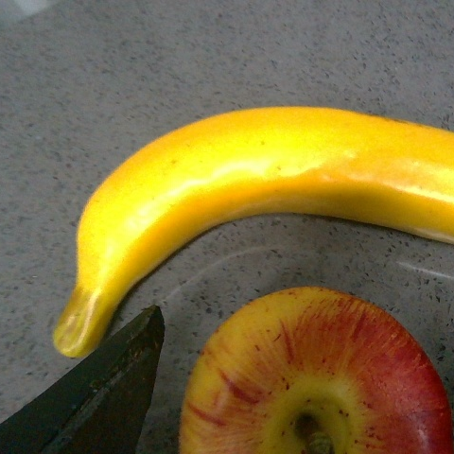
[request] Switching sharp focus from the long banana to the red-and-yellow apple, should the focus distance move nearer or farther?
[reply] Nearer.
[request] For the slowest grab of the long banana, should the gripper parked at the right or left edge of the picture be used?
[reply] Left.
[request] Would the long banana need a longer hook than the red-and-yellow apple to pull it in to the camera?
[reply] Yes.
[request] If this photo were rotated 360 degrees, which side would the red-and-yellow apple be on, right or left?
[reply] Right.
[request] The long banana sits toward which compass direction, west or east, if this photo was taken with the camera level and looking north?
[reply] East.
